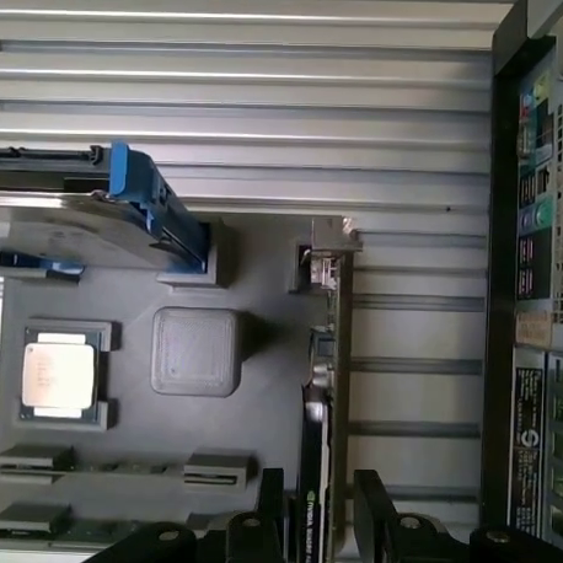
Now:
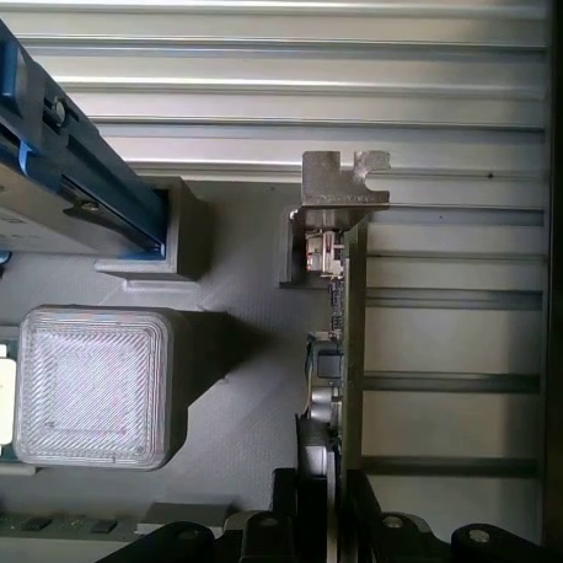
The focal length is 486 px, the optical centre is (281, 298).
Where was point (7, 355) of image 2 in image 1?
[86, 343]
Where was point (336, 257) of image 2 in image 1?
[331, 275]
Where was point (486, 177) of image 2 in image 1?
[445, 210]
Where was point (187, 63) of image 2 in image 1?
[218, 121]
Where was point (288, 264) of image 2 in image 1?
[296, 277]
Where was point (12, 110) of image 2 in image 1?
[153, 202]
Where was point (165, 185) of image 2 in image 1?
[207, 219]
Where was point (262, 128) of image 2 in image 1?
[275, 172]
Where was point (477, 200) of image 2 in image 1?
[438, 228]
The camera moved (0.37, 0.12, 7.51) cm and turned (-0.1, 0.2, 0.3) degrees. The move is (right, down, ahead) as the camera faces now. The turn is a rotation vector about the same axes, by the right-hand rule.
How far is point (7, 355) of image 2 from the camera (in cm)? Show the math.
In image 1: (86, 343)
Lens distortion: small
Corrected for the turn = (86, 343) rotated by (0.1, -0.2, -0.3) degrees = (84, 343)
Disparity in x = 84 - 7 = 77 px
Pixels from centre = 84 - 281 = -197 px
Depth = (focal length * move right - pixels from centre * move ahead) / disparity = (486 * 0.37 - (-197) * 7.51) / 77 = (179.82 - (-1479.47)) / 77 = 1659.29 / 77 = 21.5 cm
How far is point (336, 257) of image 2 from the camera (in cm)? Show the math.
In image 1: (331, 275)
Lens distortion: small
Corrected for the turn = (331, 275) rotated by (0.1, -0.2, -0.3) degrees = (329, 274)
Disparity in y = 274 - 257 = 17 px
Pixels from centre = 274 - 298 = -24 px
Depth = (focal length * move down - pixels from centre * move ahead) / disparity = (486 * 0.12 - (-24) * 7.51) / 17 = (58.32 - (-180.24)) / 17 = 238.56 / 17 = 14.0 cm
